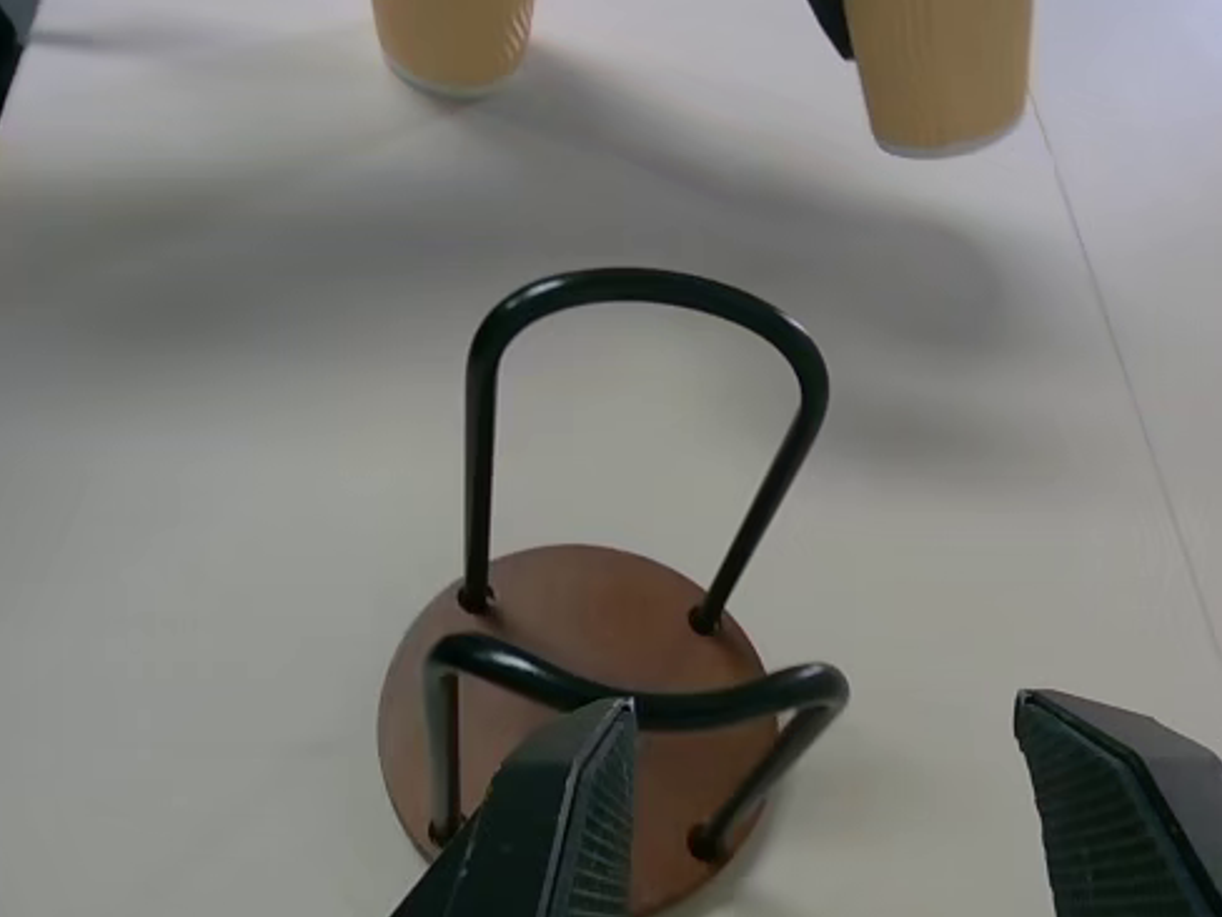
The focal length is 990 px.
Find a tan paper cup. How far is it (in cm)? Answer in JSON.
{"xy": [942, 58], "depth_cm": 32.2}
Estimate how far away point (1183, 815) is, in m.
0.072
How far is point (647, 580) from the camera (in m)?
0.272
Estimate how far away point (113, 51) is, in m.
0.323
